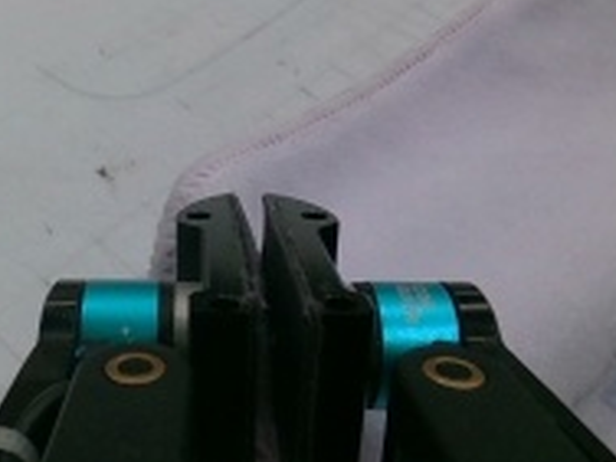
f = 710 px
The distance between the lens and the spot at (335, 11) is 293 mm.
The estimated depth of the spot at (221, 149) from the camera is 225 mm.
Seen from the camera, the spot at (565, 289) lies at a depth of 206 mm.
Along the camera's viewing axis, the spot at (244, 453) is 83 mm out.
From where the picture was taken, the spot at (558, 198) is about 222 mm away.
The distance from the camera to the spot at (145, 362) comes out to 72 mm.
